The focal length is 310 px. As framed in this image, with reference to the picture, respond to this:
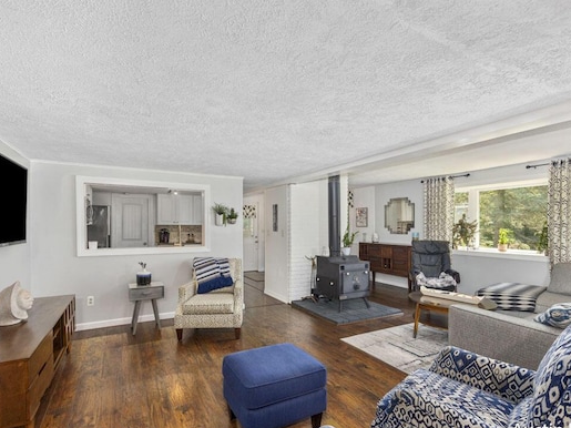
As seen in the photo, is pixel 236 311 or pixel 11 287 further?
pixel 236 311

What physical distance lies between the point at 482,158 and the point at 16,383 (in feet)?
17.0

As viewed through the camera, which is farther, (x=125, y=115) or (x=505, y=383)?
(x=125, y=115)

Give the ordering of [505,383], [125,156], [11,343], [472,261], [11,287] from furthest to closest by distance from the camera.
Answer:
1. [472,261]
2. [125,156]
3. [11,287]
4. [11,343]
5. [505,383]

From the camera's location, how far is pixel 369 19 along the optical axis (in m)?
1.20

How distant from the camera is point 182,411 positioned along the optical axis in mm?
2182

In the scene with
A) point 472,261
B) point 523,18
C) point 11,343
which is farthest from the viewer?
point 472,261

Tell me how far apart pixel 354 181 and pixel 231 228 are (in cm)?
295

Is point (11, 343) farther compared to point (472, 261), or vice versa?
point (472, 261)

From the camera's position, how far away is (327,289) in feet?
15.8

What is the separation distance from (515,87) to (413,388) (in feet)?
5.66

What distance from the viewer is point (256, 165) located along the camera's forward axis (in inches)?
159

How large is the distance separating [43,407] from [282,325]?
2574mm

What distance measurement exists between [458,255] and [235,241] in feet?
13.1

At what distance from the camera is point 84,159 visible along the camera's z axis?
3611 mm

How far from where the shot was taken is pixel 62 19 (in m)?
1.16

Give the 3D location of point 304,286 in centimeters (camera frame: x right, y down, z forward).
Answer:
(32, 127, 547)

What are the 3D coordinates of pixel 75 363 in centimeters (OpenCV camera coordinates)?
(-201, 143, 292)

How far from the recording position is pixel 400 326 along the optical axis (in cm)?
402

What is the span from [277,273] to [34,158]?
3934 millimetres

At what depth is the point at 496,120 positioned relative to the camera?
236 cm

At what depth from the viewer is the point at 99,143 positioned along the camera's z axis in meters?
2.92

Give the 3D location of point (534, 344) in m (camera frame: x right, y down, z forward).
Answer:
(1.51, 0.79, 1.93)
